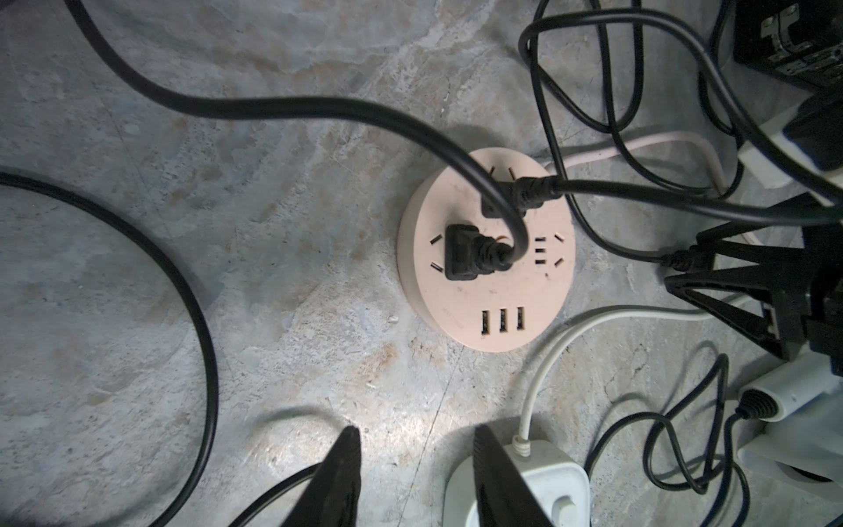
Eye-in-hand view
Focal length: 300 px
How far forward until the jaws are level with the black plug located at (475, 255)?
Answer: 6.0 cm
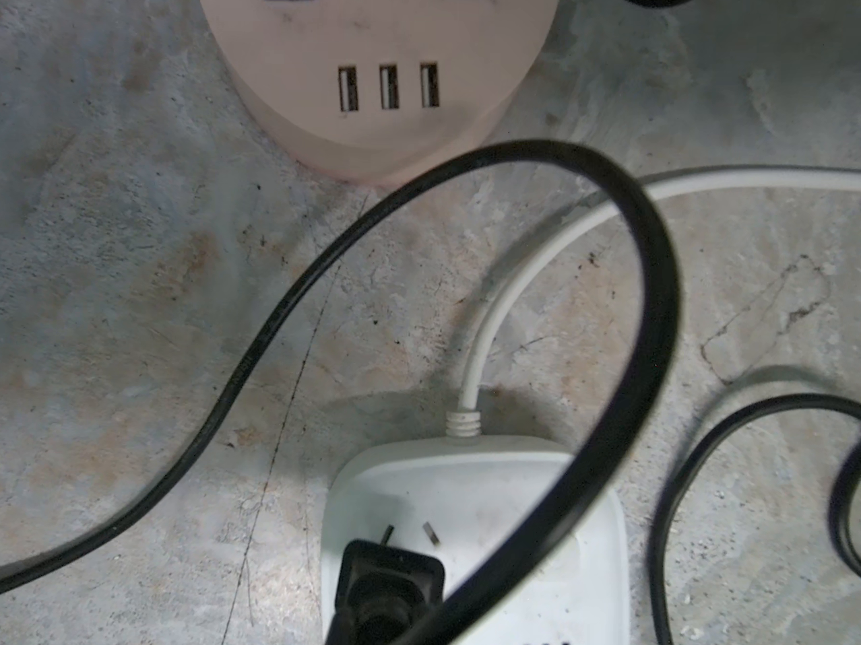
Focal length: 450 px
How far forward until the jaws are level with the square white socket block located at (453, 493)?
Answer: 4.4 cm
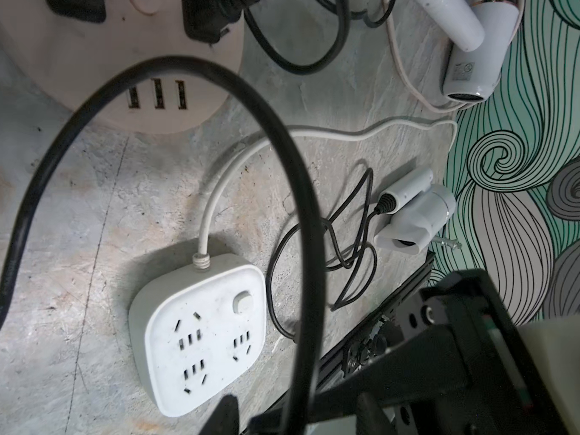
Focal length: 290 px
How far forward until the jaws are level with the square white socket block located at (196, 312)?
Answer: 8.9 cm
